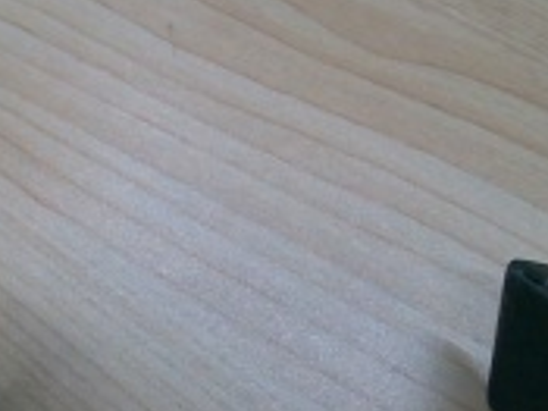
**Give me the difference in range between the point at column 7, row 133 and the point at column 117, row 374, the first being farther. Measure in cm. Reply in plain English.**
With the point at column 117, row 374 set to zero depth, the point at column 7, row 133 sits at 2.3 centimetres.

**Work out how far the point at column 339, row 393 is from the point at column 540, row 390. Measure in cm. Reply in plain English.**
Taking depth into account, the point at column 339, row 393 and the point at column 540, row 390 are 3.0 centimetres apart.

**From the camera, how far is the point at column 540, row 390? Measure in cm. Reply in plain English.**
The camera sees the point at column 540, row 390 at a depth of 8.3 centimetres.

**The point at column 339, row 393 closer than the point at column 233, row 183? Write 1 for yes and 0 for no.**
1

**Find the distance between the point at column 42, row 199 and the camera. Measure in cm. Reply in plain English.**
Measured from the camera, the point at column 42, row 199 is 11.7 centimetres away.

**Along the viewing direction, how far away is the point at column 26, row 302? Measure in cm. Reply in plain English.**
Seen from the camera, the point at column 26, row 302 lies at a depth of 10.5 centimetres.

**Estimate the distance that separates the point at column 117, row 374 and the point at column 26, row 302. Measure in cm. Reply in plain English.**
Straight-line distance, the point at column 117, row 374 to the point at column 26, row 302: 2.0 centimetres.

